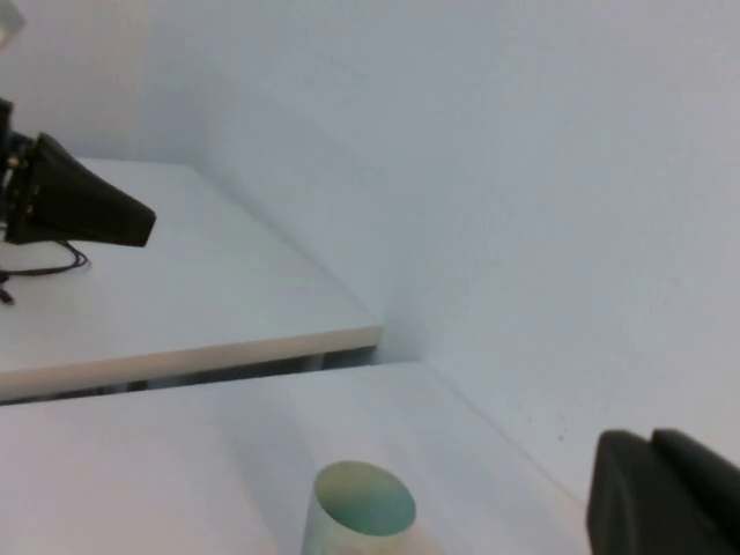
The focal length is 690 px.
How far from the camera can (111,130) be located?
1.272 metres

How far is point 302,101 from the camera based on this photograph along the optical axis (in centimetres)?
92.7

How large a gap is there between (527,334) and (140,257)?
451 millimetres

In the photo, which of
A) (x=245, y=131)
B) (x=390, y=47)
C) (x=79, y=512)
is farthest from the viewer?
(x=245, y=131)

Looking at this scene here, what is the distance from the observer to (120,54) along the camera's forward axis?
121.5 centimetres

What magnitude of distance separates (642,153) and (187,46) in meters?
0.783

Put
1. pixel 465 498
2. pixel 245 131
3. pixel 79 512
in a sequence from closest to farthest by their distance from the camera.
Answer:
pixel 79 512
pixel 465 498
pixel 245 131

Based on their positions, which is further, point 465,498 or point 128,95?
point 128,95

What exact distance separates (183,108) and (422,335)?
24.04 inches

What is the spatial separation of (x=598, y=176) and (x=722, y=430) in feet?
0.787

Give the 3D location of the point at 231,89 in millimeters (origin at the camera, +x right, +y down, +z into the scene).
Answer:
(-192, -294, 1048)

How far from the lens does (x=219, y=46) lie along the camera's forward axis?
3.474ft

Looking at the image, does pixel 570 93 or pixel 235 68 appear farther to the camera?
pixel 235 68

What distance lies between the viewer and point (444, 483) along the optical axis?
622mm

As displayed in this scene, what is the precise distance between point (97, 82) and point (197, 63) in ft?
0.738

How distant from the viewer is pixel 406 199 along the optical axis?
2.660ft

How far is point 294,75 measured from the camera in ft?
3.063

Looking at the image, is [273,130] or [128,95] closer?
[273,130]

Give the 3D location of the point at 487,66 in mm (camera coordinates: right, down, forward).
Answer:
(128, -221, 706)

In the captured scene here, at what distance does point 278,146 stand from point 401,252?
275 millimetres

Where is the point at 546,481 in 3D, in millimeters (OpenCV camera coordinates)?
(178, 188, 670)

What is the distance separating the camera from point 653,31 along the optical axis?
581mm

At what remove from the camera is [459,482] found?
63.0 cm
